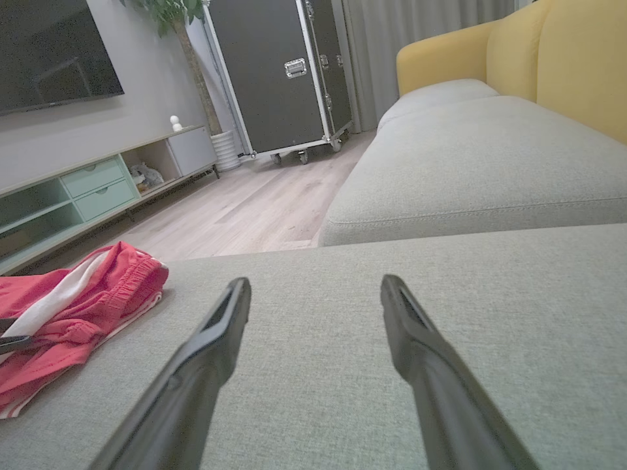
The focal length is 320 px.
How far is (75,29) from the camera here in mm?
2210

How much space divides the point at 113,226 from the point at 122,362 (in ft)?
8.300

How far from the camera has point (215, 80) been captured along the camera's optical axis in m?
3.515

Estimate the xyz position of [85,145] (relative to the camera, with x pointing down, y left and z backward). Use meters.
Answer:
(-0.634, 1.618, -2.294)

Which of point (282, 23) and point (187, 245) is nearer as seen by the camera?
point (187, 245)

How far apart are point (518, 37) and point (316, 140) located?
1480 mm

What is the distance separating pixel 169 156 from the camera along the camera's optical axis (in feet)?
8.526

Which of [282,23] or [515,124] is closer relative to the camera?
[515,124]

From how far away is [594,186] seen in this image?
0.448m

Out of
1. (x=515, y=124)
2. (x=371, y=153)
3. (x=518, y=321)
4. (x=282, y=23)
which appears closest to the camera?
(x=518, y=321)

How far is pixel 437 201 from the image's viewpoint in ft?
1.709

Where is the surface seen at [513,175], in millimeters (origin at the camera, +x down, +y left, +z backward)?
(-94, -315, -512)

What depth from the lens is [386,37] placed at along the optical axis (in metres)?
3.134

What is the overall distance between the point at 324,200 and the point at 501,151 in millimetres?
1203

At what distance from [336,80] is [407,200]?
2663 mm

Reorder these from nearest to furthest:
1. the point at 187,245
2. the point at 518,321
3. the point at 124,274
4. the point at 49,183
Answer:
the point at 518,321
the point at 124,274
the point at 187,245
the point at 49,183

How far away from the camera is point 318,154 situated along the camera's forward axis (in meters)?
2.933

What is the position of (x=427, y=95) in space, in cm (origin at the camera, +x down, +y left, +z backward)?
(-77.8, -63.7, -185.8)

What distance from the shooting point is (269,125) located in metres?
2.668

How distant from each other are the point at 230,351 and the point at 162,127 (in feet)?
10.844

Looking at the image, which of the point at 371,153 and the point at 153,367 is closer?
the point at 153,367

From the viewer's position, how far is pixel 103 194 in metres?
2.032

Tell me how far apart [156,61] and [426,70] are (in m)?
2.309
